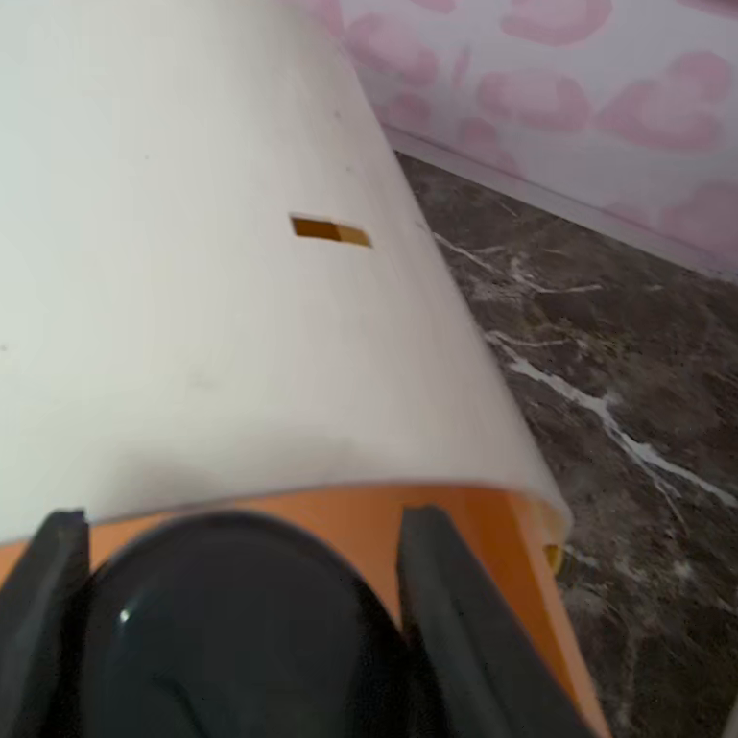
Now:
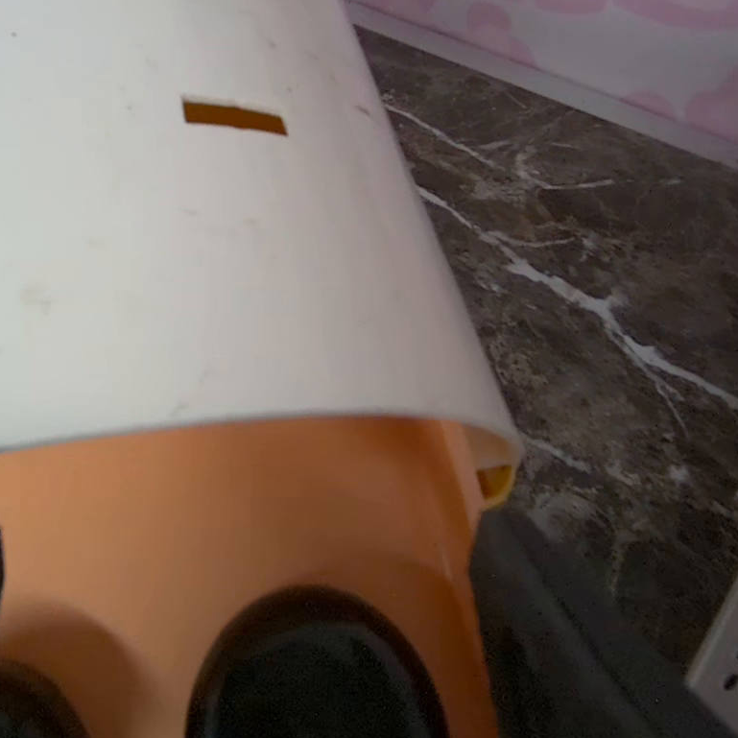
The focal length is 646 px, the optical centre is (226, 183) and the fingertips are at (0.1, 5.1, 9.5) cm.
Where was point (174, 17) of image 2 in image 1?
[273, 147]
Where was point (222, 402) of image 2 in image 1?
[360, 470]
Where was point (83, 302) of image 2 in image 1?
[239, 385]
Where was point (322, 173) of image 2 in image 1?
[403, 279]
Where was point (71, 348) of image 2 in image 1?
[224, 425]
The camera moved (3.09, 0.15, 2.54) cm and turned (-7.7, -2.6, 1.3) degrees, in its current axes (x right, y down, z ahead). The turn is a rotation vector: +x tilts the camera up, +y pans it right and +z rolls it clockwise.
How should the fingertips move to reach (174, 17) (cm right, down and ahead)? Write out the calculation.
In image 1: (273, 147)
Lens distortion: small
Without the rotation = (273, 147) rotated by (7.7, 2.6, -1.3) degrees = (302, 57)
Disparity in x = 302 - 174 = 128 px
Pixels from centre = 302 - 226 = 76 px
Depth = (focal length × move right - pixels from centre × move ahead) / disparity = (646 × 3.09 - 76 × 2.54) / 128 = (1996.14 - 193.04) / 128 = 1803.1 / 128 = 14.1 cm
Right of the camera ≈ -1.2 cm
Down from the camera ≈ -3.4 cm
From the fingertips = (right, down, depth) - fingertips = (-1.2, -3.4, 14.1) - (0.1, 5.1, 9.5) = (-1.3, -8.5, 4.6) cm
Between the fingers? no
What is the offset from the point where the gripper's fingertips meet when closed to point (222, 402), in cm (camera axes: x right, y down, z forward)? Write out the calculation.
In image 1: (360, 470)
Lens distortion: small
Without the rotation = (360, 470) rotated by (7.7, 2.6, -1.3) degrees = (389, 370)
Disparity in x = 389 - 222 = 167 px
Pixels from centre = 389 - 226 = 163 px
Depth = (focal length × move right - pixels from centre × move ahead) / disparity = (646 × 3.09 - 163 × 2.54) / 167 = (1996.14 - 414.02) / 167 = 1582.12 / 167 = 9.5 cm
Right of the camera ≈ -0.1 cm
Down from the camera ≈ 3.0 cm
From the fingertips = (right, down, depth) - fingertips = (-0.1, 3.0, 9.5) - (0.1, 5.1, 9.5) = (-0.2, -2.1, 0.0) cm
Between the fingers? no
